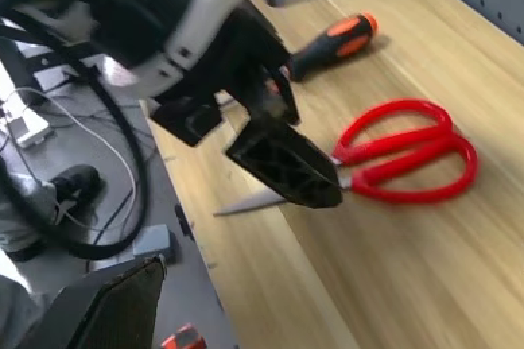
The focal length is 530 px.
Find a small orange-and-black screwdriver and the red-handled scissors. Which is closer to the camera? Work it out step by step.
Small orange-and-black screwdriver: at (328, 46), depth ≈ 40.3 cm
Red-handled scissors: at (406, 165), depth ≈ 33.5 cm
Compare the depths: 33.5 < 40.3
Answer: red-handled scissors
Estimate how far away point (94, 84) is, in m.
0.23
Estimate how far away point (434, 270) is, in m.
0.29
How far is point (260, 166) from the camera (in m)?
0.27
